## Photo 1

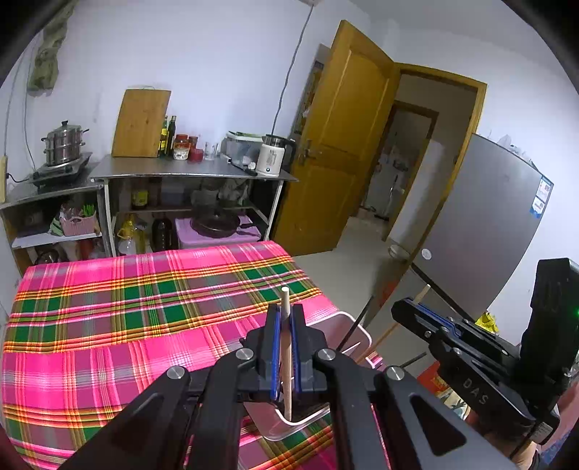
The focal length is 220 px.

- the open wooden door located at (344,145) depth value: 1.5m
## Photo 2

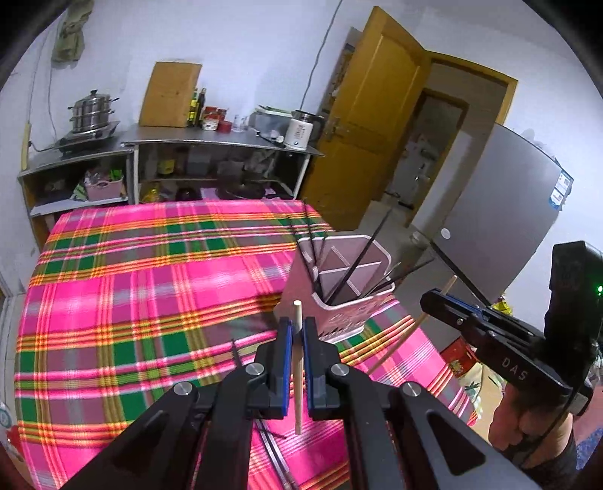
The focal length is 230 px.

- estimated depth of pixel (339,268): 0.3m
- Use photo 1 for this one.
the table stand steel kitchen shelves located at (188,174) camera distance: 1.0m
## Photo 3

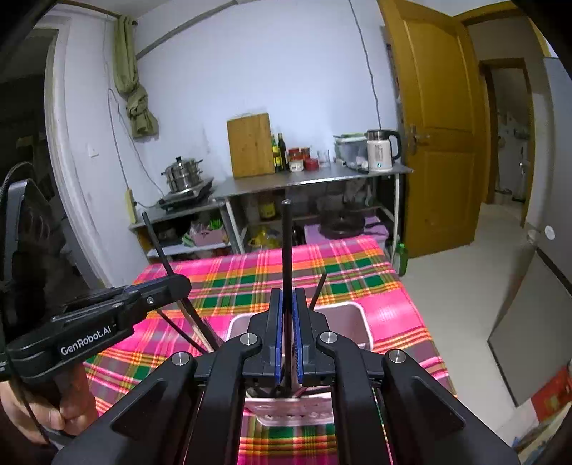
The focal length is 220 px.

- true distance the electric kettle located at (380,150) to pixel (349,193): 0.5m
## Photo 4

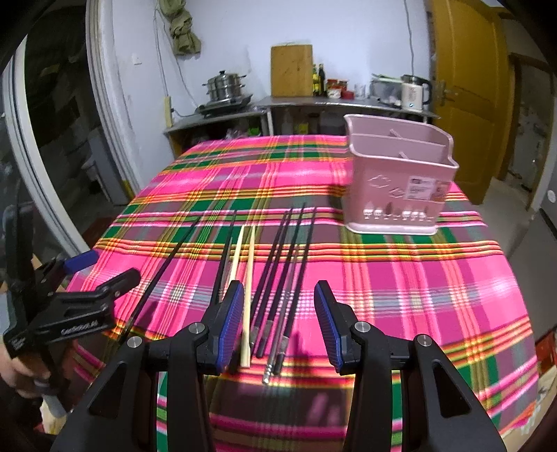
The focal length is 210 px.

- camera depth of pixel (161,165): 1.3m
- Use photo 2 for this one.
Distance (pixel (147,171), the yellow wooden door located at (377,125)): 1.7m
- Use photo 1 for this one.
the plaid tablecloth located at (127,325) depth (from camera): 0.3m
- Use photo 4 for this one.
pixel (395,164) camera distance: 0.2m
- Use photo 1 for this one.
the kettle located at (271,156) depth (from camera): 1.2m
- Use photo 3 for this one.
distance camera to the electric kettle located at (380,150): 1.1m
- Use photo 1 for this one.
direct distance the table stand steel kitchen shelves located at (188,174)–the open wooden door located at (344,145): 1.1m
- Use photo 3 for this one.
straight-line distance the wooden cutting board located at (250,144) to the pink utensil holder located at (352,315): 1.5m
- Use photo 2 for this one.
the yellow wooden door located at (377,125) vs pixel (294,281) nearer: pixel (294,281)
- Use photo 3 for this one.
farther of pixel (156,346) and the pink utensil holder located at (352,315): pixel (156,346)
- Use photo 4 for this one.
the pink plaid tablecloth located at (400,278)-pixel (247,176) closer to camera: the pink plaid tablecloth located at (400,278)
